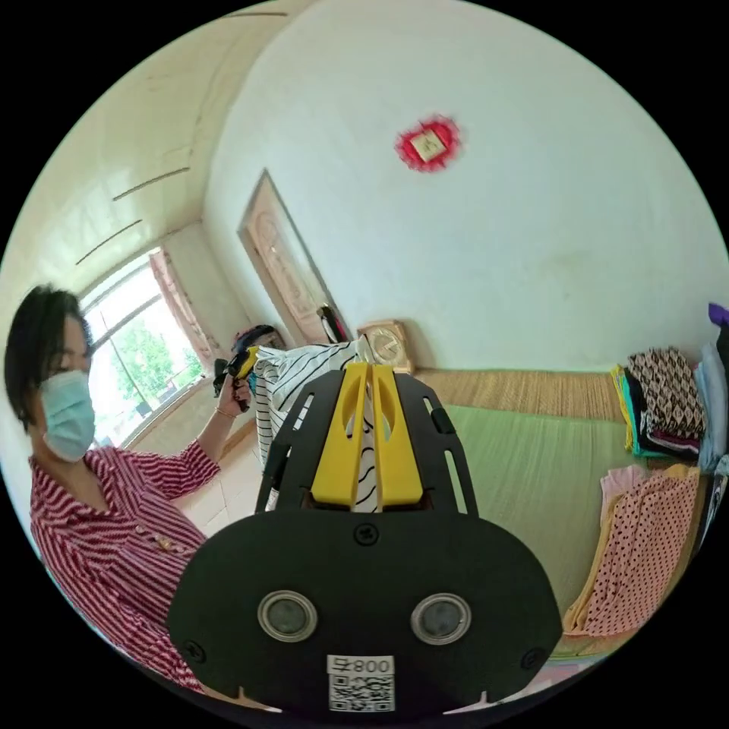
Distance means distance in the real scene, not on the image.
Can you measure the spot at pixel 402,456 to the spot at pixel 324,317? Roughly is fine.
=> 137 centimetres
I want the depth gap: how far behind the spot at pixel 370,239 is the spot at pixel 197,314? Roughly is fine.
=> 127 centimetres
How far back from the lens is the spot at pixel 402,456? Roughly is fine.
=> 7 centimetres
